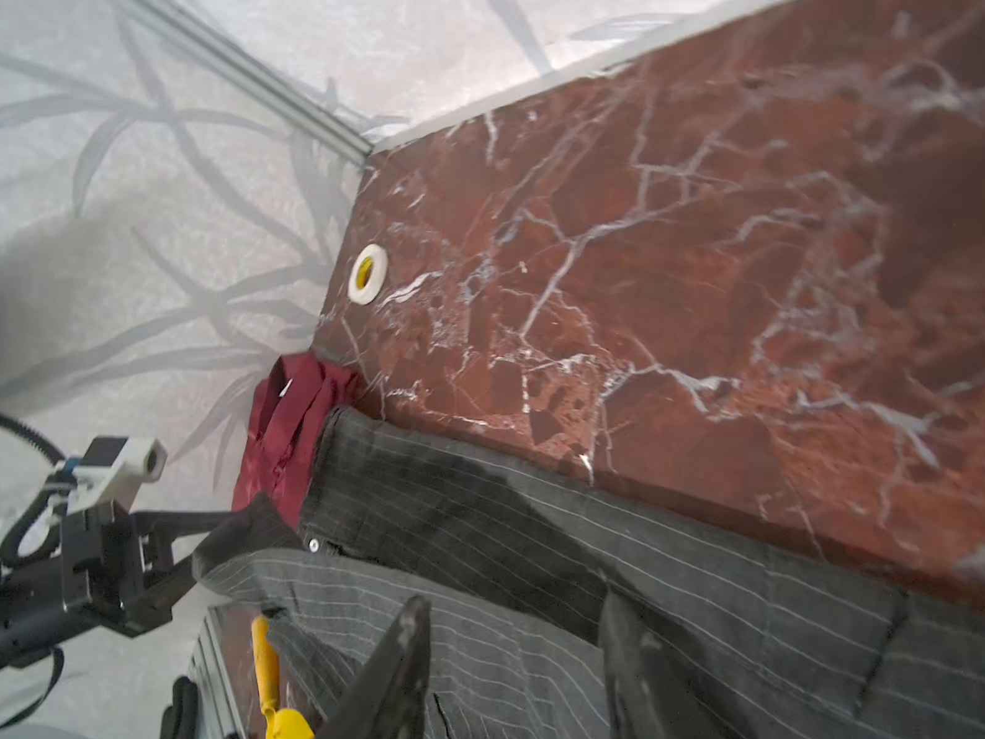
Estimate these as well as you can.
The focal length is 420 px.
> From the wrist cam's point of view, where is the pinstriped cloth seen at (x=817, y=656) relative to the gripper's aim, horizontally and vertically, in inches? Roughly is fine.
5 right, then 3 down
